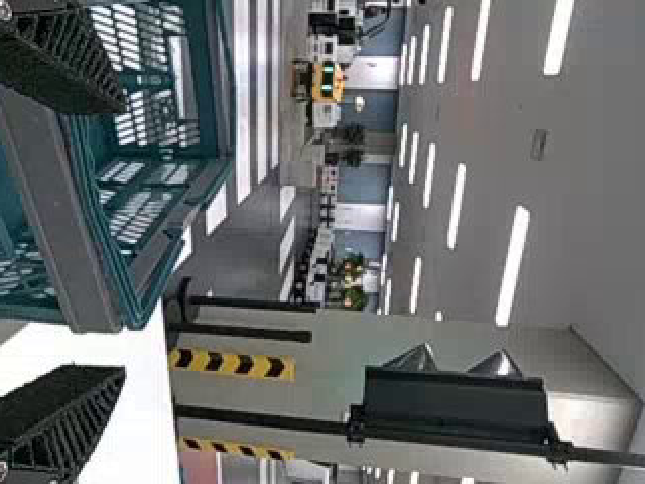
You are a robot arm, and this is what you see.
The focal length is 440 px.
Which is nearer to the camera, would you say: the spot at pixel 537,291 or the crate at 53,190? The closer one is the crate at 53,190.
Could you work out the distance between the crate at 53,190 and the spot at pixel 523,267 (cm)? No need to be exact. roughly 436 cm
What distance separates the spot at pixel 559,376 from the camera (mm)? Somewhere near 2654 mm.
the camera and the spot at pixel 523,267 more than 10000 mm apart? No.
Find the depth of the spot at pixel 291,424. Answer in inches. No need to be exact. Maybe 70 in.
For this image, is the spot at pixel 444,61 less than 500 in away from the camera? Yes.
